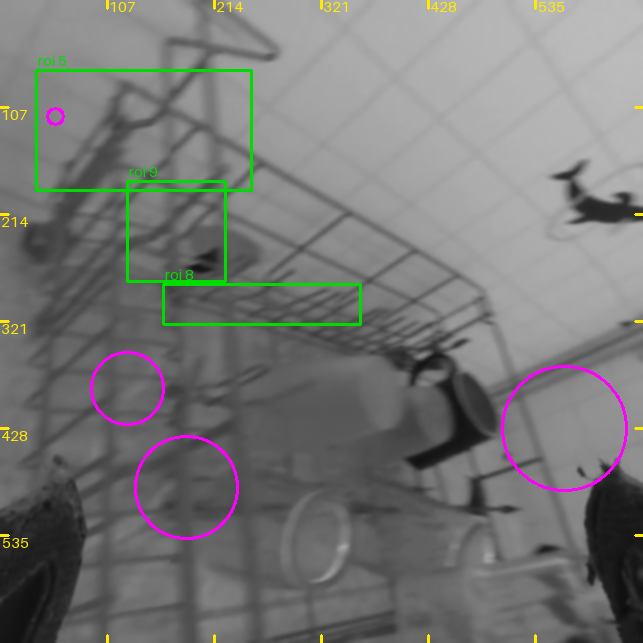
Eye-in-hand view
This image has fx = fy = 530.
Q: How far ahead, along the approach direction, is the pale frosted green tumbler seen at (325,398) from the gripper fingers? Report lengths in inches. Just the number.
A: 10.0
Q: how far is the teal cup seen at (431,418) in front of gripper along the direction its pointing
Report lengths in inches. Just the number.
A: 12.5
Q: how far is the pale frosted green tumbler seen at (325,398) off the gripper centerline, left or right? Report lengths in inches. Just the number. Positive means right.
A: -0.2
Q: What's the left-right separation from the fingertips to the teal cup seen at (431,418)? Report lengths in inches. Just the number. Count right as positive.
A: +3.6
